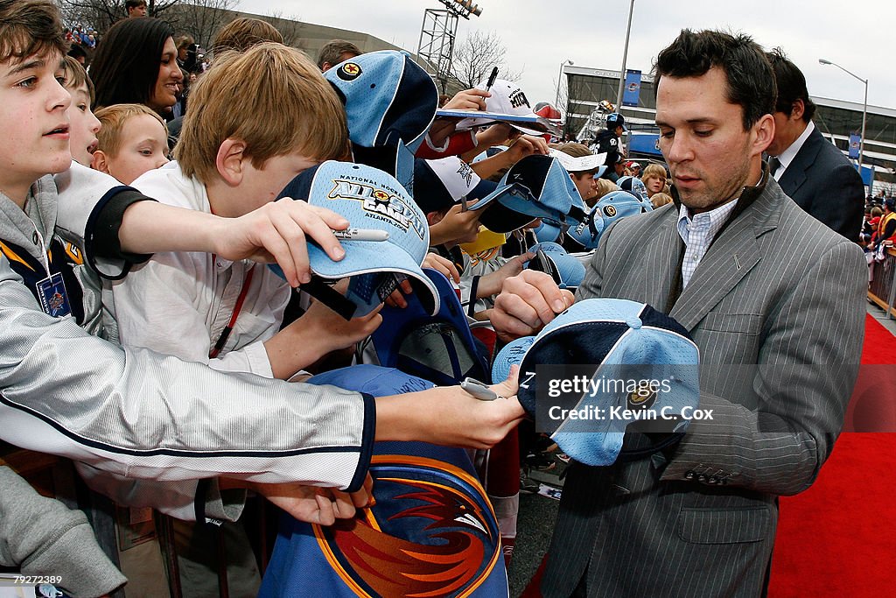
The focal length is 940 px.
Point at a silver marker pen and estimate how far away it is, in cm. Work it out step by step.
Location: (361, 235)
Edges: (333, 234), (388, 235)
Span in the image = √((388 - 333)² + (235 - 234)²) = 55 px
True span ≈ 5.4 cm
Depth = focal length × true span / span in the image = 940 × 5.4 / 55 = 92.3 cm
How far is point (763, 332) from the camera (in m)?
1.277
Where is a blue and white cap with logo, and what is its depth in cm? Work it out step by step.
Location: (617, 377)
Edges: (523, 404), (697, 350)
Span in the image = √((697 - 523)² + (404 - 350)²) = 182 px
True span ≈ 18.7 cm
Depth = focal length × true span / span in the image = 940 × 18.7 / 182 = 96.6 cm
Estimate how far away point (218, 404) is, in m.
0.952
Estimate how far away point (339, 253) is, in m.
0.905
